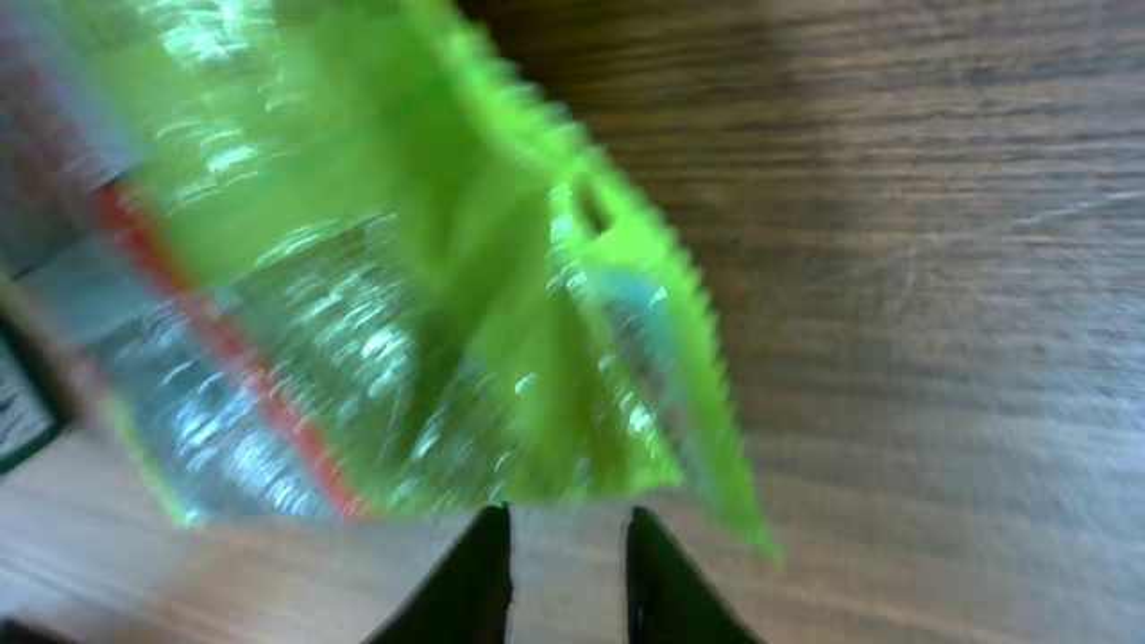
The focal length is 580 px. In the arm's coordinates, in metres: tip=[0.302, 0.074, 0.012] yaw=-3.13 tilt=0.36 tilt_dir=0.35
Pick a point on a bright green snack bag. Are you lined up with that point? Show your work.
Bright green snack bag: at (396, 238)
Spot straight below the gripper: (608, 434)
Error right in the image ≈ -0.026 m
Error up in the image ≈ 0.046 m
Image right, in the arm's axes = (cos(yaw), sin(yaw)) = (cos(-3.13), sin(-3.13)) = (-1.000, -0.012)
Image up, in the arm's axes = (-sin(yaw), cos(yaw)) = (0.012, -1.000)
Move = error right · image right + error up · image up = -0.026 · (-1.000, -0.012) + 0.046 · (0.012, -1.000) = (0.027, -0.046) m
Target = tip + move = (0.302, 0.074) + (0.027, -0.046) = (0.329, 0.028) m
Length of the move = √(0.027² + (-0.046)²) = 0.053 m
Lined up (within 0.02 m)? 0.053 ≥ 0.02, so no
